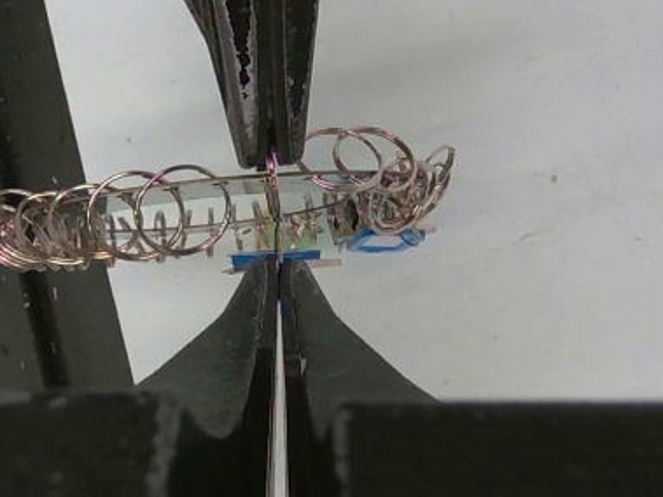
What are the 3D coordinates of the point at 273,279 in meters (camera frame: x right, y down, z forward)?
(-0.011, 0.006, 0.128)

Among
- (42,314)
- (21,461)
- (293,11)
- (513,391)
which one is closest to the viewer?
(21,461)

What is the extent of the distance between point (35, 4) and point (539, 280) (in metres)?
0.310

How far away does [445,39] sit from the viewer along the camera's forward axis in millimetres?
378

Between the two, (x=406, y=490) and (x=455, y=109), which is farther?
(x=455, y=109)

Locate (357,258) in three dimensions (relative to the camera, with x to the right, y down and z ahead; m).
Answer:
(0.013, 0.005, 0.362)

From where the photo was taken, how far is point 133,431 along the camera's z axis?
1.32 inches

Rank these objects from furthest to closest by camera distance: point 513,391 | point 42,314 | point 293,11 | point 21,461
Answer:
point 513,391
point 42,314
point 293,11
point 21,461

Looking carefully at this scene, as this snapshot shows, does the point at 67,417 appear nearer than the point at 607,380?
Yes

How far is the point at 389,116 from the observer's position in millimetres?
370

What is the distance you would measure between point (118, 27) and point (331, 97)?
122mm

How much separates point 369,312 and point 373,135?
0.093 meters

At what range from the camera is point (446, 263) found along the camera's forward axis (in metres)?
0.367

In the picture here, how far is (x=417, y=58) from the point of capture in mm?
375

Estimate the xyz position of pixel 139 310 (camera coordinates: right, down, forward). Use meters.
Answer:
(-0.098, 0.031, 0.346)

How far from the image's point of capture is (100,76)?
352 millimetres

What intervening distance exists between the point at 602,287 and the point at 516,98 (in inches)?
4.41

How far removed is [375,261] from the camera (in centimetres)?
36.3

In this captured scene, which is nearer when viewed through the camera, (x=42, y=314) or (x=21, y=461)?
(x=21, y=461)

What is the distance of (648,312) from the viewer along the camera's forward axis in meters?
0.381

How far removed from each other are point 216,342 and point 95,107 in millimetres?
289

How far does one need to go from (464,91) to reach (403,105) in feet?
0.117

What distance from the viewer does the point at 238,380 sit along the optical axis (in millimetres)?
83
